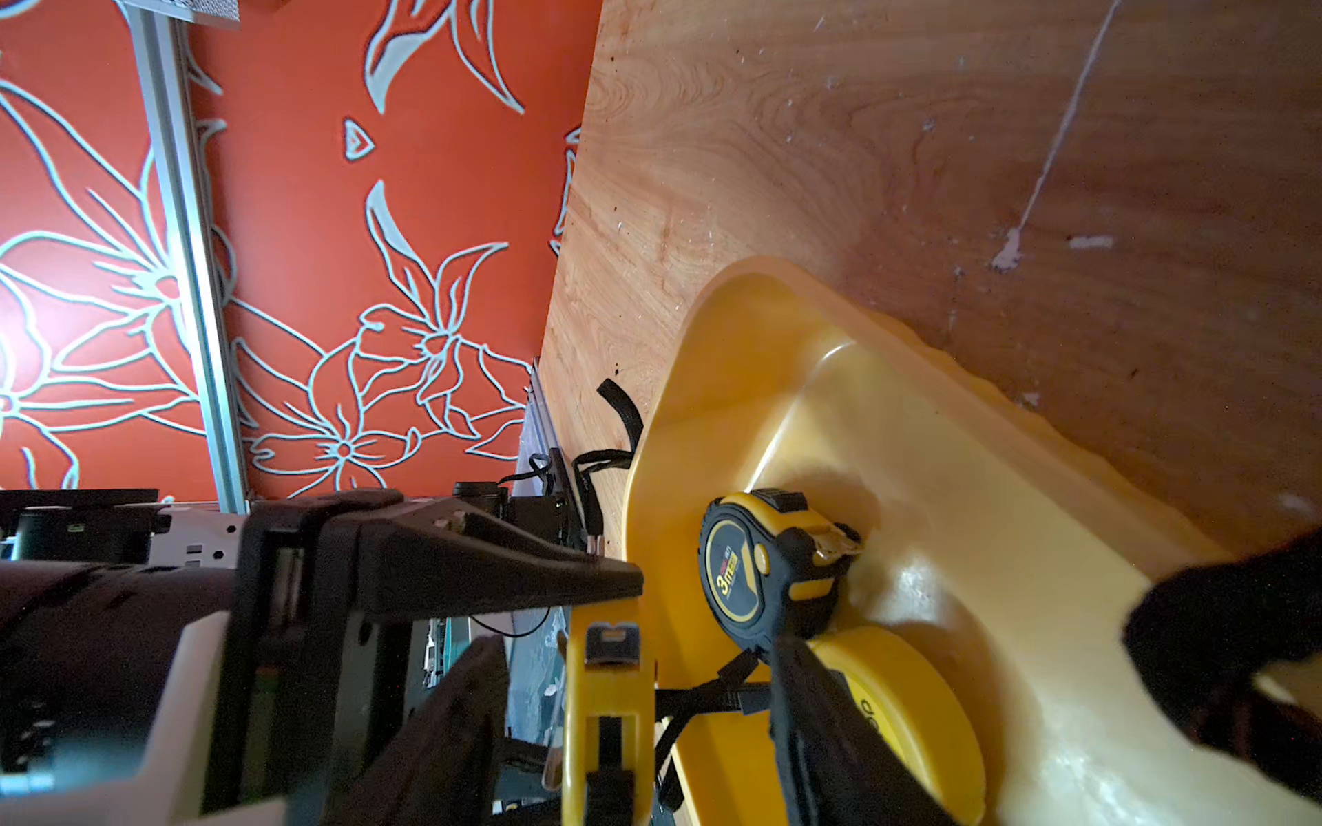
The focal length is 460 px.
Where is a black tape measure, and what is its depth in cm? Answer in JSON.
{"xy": [773, 555], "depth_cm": 17.4}
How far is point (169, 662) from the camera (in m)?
0.102
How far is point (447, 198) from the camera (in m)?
0.623
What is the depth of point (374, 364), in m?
0.698
